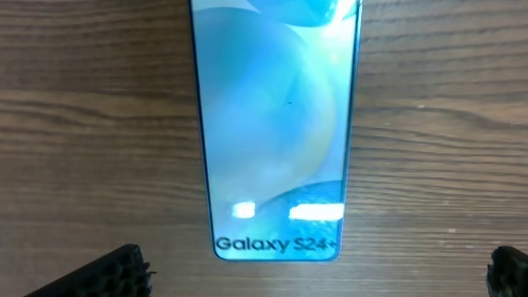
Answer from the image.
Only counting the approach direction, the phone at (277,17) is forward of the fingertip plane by 89mm.
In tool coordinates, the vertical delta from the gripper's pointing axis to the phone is 56mm up.
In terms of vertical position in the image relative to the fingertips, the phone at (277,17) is further up.
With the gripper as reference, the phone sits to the left.
